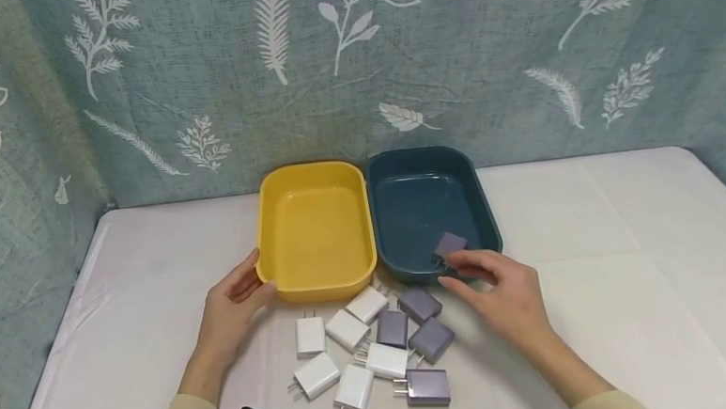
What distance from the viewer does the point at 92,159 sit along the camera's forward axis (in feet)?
2.300

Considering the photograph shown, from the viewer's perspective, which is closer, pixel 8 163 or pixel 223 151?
pixel 8 163

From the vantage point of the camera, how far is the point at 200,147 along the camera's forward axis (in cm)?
64.6

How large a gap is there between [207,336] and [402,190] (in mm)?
388

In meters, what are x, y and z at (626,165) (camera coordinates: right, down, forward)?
(0.419, -0.074, 0.806)

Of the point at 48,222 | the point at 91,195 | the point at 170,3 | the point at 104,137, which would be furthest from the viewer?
the point at 91,195

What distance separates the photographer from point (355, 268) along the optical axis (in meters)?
0.689

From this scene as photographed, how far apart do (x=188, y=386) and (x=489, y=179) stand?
56.4cm

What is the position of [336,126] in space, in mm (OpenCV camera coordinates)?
(-40, -131, 693)

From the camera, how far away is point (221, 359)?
55.9 centimetres

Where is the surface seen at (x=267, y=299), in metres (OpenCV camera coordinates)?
(-0.123, 0.133, 0.602)

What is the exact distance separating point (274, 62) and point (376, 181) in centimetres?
32.6

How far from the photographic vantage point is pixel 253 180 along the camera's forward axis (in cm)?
77.1

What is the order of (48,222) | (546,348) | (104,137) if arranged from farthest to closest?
(104,137)
(48,222)
(546,348)

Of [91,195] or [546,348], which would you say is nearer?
[546,348]

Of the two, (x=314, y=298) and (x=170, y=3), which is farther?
(x=314, y=298)

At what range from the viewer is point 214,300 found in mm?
591

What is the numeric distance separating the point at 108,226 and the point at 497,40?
68.1cm

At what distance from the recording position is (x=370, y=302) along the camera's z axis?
639 mm

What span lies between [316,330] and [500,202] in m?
0.369

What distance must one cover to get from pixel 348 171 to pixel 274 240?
0.167 m

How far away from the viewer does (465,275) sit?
599 mm

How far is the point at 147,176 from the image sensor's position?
0.689m
